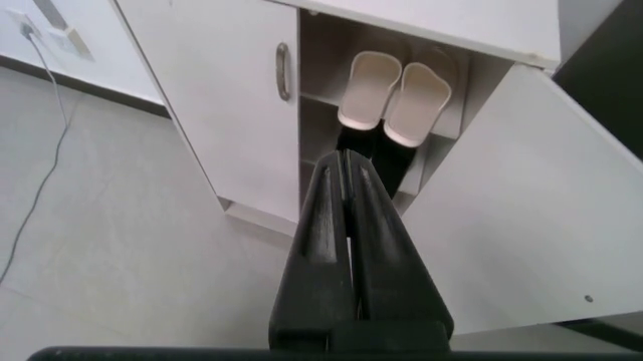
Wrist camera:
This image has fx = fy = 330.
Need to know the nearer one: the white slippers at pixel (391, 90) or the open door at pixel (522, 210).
open door

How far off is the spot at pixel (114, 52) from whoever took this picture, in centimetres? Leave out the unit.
111.6

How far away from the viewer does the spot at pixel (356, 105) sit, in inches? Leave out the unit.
23.6

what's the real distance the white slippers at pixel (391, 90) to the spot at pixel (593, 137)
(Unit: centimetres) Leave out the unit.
34.4

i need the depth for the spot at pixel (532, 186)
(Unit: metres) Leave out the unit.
0.428

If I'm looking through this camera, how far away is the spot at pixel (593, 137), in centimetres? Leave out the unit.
33.9

